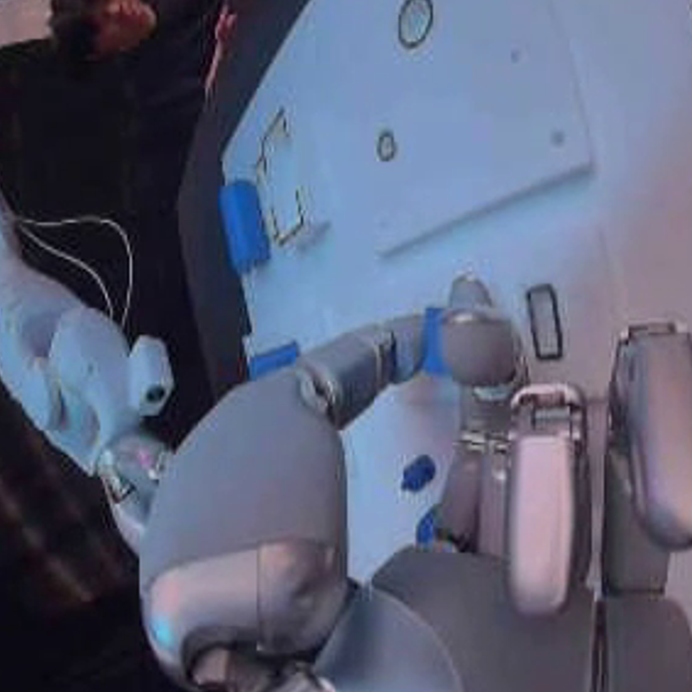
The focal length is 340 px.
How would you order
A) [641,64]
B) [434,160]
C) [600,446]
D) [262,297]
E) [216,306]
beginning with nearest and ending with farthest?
[641,64] < [600,446] < [434,160] < [262,297] < [216,306]

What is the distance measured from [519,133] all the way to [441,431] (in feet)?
0.407

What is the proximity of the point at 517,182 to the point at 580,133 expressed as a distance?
0.092ft

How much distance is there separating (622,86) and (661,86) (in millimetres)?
14

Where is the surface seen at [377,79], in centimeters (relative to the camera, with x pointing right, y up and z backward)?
(1.2, 11.0, -15.0)

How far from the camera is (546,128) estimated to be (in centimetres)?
9.3

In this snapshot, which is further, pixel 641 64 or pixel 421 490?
pixel 421 490

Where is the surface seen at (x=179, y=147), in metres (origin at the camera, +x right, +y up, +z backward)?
(-0.637, 0.577, -1.098)

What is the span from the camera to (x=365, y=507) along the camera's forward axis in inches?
9.97

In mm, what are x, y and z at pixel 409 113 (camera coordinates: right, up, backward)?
(26, 87, -138)

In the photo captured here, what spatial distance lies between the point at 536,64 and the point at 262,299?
0.908 ft

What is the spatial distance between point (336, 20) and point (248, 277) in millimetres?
220

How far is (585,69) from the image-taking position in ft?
0.263

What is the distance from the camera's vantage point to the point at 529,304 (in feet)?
0.369

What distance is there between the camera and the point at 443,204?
0.134 meters

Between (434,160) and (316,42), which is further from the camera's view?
(316,42)

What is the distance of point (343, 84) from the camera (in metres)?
0.172

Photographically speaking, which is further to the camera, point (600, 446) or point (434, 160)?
point (434, 160)

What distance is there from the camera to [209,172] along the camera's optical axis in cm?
41.2

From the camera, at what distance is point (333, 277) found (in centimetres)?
21.7

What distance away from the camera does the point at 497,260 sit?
0.123 m

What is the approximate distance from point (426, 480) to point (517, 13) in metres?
0.188

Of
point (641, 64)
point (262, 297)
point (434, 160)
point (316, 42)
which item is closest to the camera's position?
point (641, 64)
